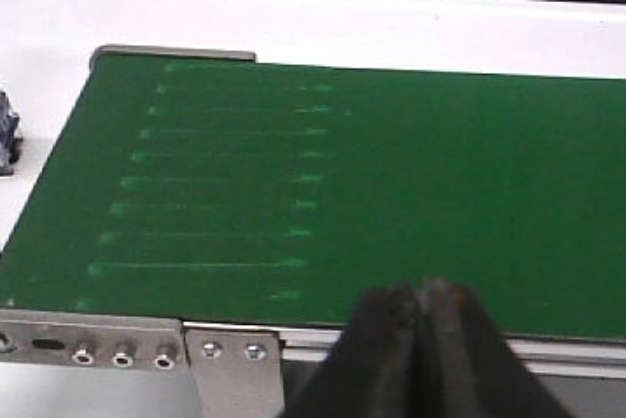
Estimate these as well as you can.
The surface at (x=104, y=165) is 68 millimeters above the table.
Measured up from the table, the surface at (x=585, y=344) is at 70 millimeters.
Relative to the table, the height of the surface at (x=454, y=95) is 69 millimeters.
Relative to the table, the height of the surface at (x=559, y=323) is 70 millimeters.
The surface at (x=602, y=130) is 69 millimeters above the table.
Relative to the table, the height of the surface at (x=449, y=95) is 68 millimeters.
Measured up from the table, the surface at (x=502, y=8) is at 0 millimeters.
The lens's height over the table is 323 millimeters.
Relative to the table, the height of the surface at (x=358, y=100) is 68 millimeters.
